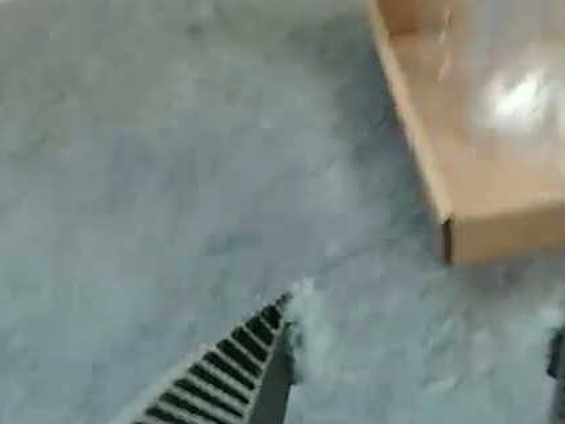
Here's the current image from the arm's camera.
Q: What's the distance from my viewpoint to the surface at <492, 198>?
A: 10.1 inches.
Q: I need to know which of the surface at <375, 348> and the surface at <297, 159> is farther from the camera.
A: The surface at <297, 159>.
Q: So how far away from us is the surface at <40, 236> in this picture?
A: 12.0 inches.
Q: Tell me the distance from the viewpoint to the surface at <439, 70>.
A: 11.9 inches.
Q: Tell me the distance from the camera to the surface at <280, 152>.
A: 11.8 inches.
Q: quick q: the surface at <359, 68> under 20 inches from the cam? Return a boolean.
A: True
